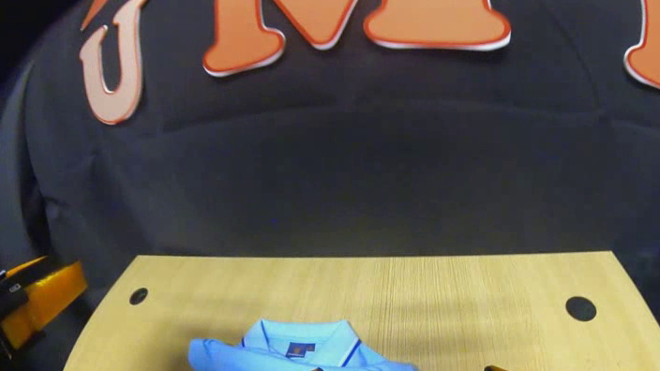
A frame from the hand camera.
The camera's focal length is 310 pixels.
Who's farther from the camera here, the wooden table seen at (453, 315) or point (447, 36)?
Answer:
the wooden table seen at (453, 315)
